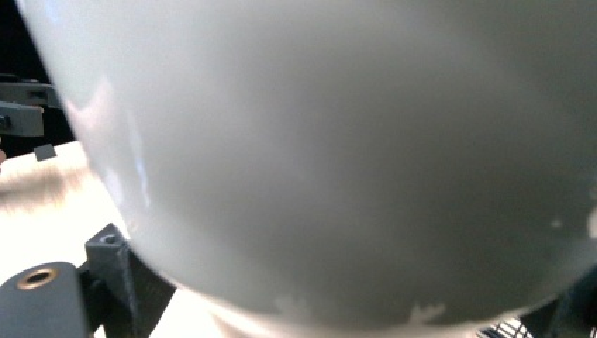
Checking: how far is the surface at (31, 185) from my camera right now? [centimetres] Around 34.9 cm.
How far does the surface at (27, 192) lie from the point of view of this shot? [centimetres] Around 33.7 cm.
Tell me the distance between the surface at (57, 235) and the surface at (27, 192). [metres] Around 0.108 m.
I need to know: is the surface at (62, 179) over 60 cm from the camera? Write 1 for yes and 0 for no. 0
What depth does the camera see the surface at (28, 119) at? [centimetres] Around 24.8 cm.
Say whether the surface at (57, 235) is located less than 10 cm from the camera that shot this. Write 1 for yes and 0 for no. 0
